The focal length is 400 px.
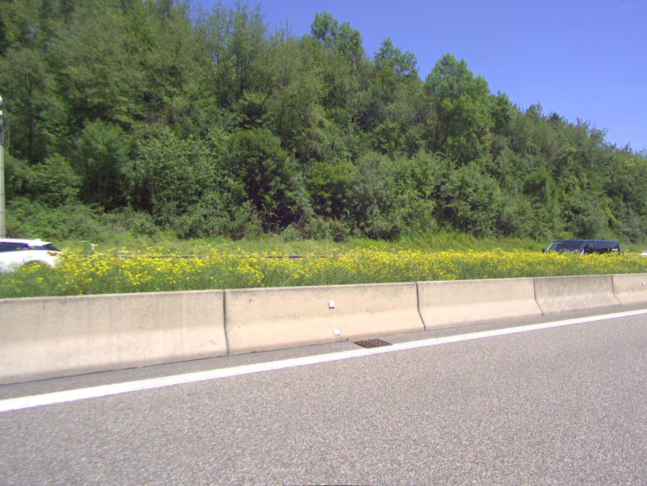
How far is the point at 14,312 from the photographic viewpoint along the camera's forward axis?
4.39 m

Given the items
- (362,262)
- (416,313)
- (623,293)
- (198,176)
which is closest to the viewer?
(416,313)

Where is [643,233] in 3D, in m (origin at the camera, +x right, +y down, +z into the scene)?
(58.38, -1.68, 71.01)

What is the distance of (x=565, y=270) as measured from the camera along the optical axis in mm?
10088

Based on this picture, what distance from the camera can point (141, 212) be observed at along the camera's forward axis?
30.0 metres

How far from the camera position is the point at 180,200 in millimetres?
32433

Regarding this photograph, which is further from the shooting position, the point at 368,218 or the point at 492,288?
the point at 368,218

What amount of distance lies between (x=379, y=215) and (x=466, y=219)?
57.1 feet

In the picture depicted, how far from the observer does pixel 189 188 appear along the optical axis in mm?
32940

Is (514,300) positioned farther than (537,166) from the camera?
No

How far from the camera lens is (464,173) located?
44.7 m

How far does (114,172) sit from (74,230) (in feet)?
21.0

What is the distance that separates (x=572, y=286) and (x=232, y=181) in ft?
89.8

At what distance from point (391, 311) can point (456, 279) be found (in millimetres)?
1768

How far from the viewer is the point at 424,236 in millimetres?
41639

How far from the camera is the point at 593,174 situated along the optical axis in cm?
7746

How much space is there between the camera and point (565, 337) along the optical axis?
21.1 ft

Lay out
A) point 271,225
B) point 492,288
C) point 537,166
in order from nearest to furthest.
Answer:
point 492,288
point 271,225
point 537,166

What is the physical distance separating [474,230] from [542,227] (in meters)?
12.0

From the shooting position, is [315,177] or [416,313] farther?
[315,177]

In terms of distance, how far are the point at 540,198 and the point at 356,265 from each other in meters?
56.9

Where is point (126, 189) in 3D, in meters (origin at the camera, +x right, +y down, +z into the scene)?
(-15.59, -4.05, 32.06)

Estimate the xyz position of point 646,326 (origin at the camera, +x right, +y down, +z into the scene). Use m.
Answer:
(6.06, 1.51, 7.27)
